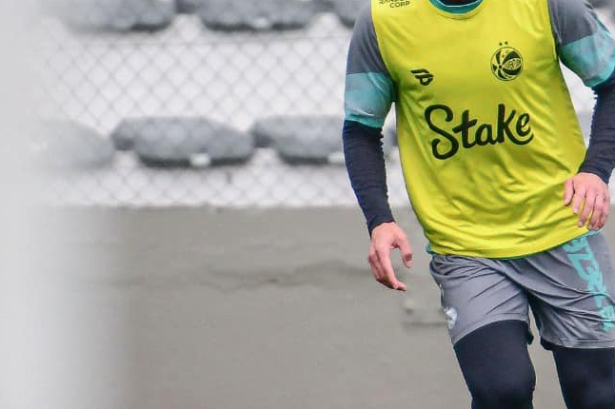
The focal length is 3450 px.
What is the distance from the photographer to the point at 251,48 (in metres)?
14.2

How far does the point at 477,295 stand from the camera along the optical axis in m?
9.71

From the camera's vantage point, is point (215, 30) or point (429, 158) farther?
point (215, 30)

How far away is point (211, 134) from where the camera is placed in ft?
46.5

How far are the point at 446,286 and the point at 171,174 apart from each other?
14.5ft

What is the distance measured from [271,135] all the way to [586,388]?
15.9 feet

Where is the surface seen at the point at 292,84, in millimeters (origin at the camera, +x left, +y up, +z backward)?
(60, 495, -14198)

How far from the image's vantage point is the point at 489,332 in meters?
9.61

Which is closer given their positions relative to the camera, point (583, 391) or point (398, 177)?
point (583, 391)

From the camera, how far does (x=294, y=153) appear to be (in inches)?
558

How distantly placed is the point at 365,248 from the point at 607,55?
424 centimetres

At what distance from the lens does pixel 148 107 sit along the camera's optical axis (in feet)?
46.7

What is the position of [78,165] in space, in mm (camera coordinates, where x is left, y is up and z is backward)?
(938, 158, -14209)

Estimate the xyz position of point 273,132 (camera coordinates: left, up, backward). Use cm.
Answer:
(14, 29, -1417)

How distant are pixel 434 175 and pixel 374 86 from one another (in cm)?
32

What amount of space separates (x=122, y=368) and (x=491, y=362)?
4.58 m

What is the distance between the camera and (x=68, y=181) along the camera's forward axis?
14211mm

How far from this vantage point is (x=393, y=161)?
14.1m

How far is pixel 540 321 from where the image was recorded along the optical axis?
387 inches

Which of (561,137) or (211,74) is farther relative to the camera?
(211,74)

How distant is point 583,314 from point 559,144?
0.63m
